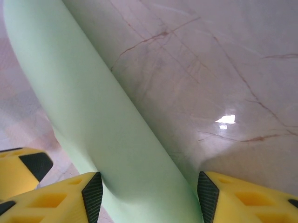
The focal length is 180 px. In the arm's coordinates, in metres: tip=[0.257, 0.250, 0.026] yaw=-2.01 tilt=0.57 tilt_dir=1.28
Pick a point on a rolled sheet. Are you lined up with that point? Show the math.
Rolled sheet: pixel (93, 116)
Going straight down, the gripper lands at: (149, 180)
Gap right in the image ≈ -0.036 m
Gap up in the image ≈ 0.026 m
Image right, in the arm's axes = (cos(yaw), sin(yaw)) = (cos(-2.01), sin(-2.01)) = (-0.425, -0.905)
Image up, in the arm's axes = (-sin(yaw), cos(yaw)) = (0.905, -0.425)
Move = gap right · image right + gap up · image up = -0.036 · (-0.425, -0.905) + 0.026 · (0.905, -0.425) = (0.039, 0.022) m
Goal = tip + move = (0.257, 0.250) + (0.039, 0.022) = (0.296, 0.272) m
Distance to move = √(0.039² + 0.022²) = 0.045 m
Lined up (within 0.02 m)? 0.045 ≥ 0.02, so no
